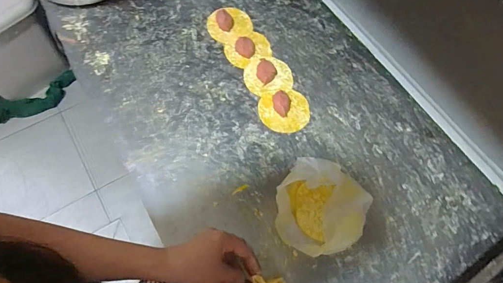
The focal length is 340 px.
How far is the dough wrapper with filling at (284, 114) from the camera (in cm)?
56.2
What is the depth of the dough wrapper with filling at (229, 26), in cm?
64.4
